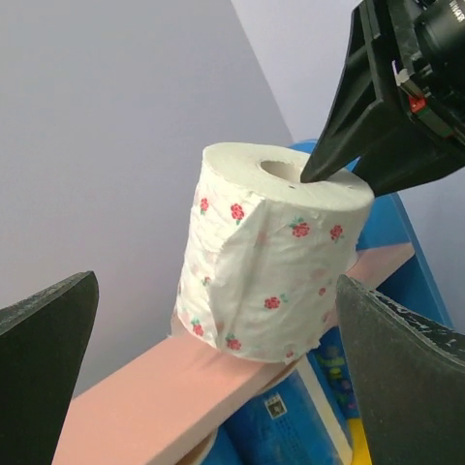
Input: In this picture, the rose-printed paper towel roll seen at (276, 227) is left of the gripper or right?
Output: Right
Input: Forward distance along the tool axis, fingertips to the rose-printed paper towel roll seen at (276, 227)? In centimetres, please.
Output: 6.9 centimeters
